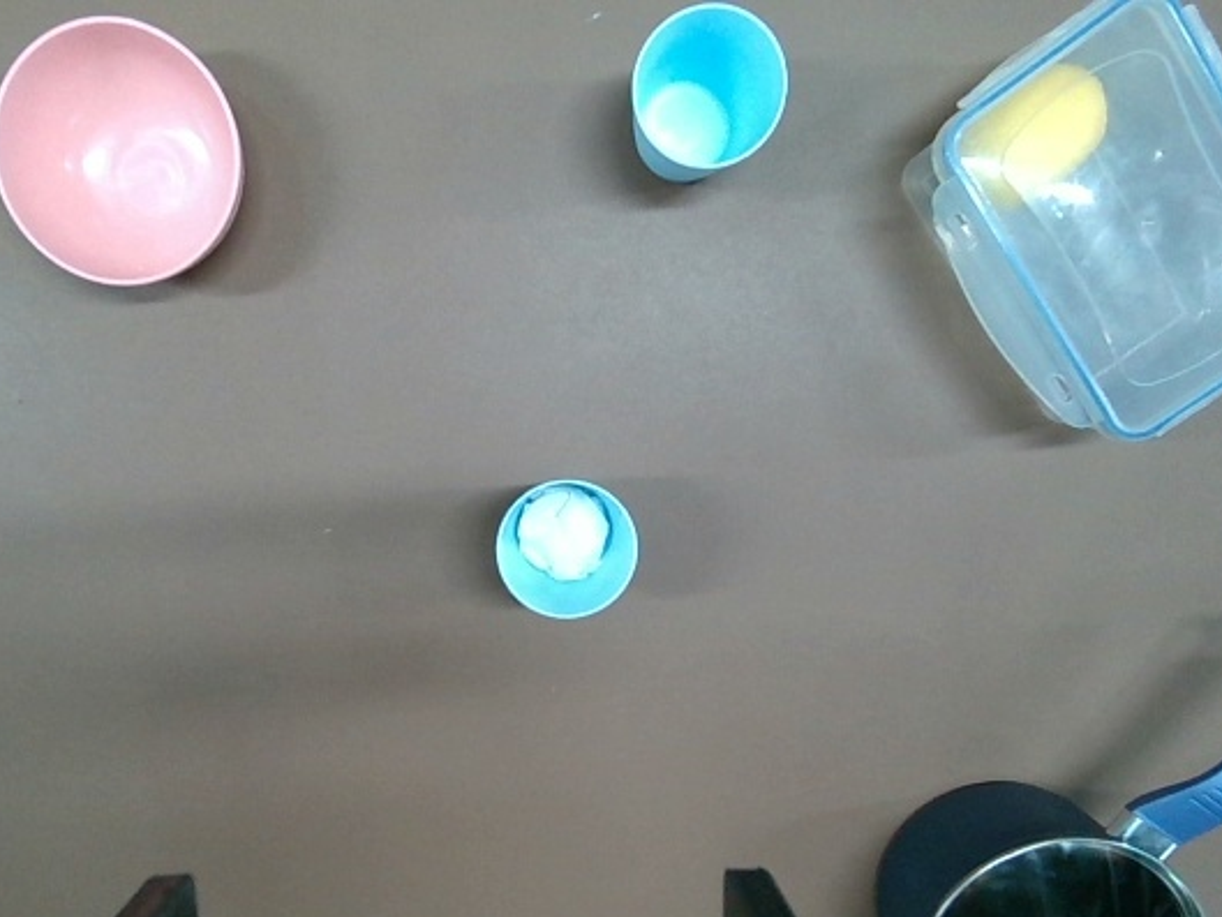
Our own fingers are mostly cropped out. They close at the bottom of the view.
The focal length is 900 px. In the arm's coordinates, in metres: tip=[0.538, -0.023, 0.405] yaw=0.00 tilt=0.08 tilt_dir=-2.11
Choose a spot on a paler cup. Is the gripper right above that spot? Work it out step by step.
Paler cup: at (564, 553)
Spot straight below the gripper: (525, 538)
Error right in the image ≈ 0.024 m
Error up in the image ≈ -0.008 m
Image right, in the arm's axes = (cos(yaw), sin(yaw)) = (cos(0.00), sin(0.00)) = (1.000, 0.000)
Image up, in the arm's axes = (-sin(yaw), cos(yaw)) = (0.000, 1.000)
Move = error right * image right + error up * image up = 0.024 * (1.000, 0.000) + (-0.008) * (0.000, 1.000) = (0.024, -0.008) m
Target = tip + move = (0.538, -0.023) + (0.024, -0.008) = (0.562, -0.031) m
Distance to move = sqrt(0.024^2 + (-0.008)^2) = 0.025 m
Lined up (within 0.02 m)? 0.025 >= 0.02, so no
